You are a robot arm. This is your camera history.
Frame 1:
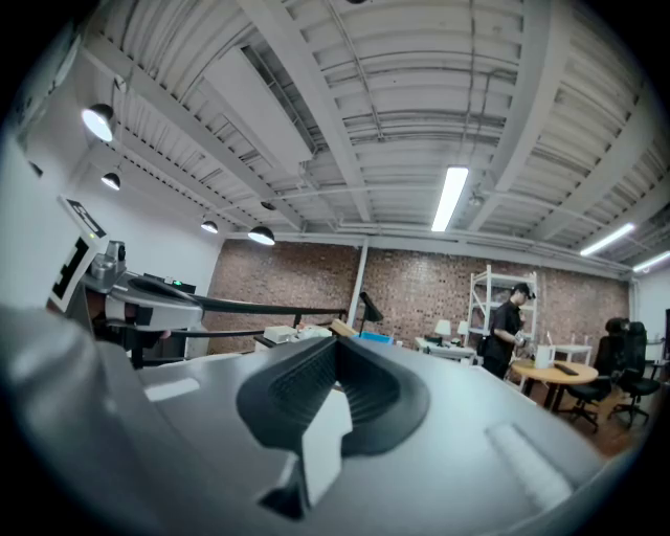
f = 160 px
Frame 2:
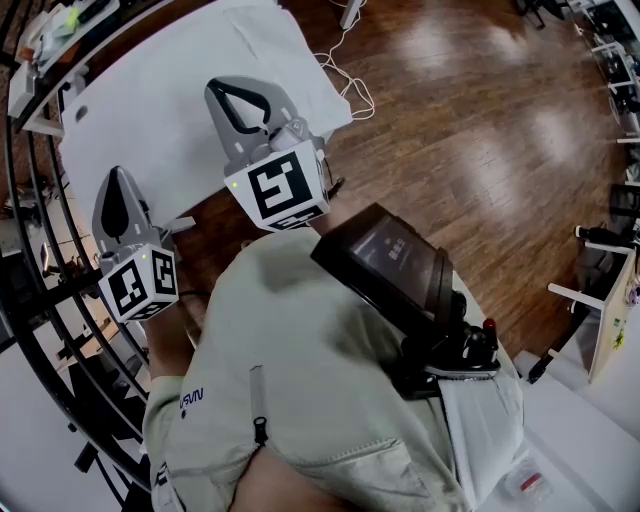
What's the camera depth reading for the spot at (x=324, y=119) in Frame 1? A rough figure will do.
4 ft
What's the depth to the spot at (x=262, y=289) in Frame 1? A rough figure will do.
13 ft
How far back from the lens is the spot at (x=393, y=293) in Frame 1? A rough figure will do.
9 ft
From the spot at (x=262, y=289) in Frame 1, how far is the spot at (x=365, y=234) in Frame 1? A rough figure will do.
10 ft
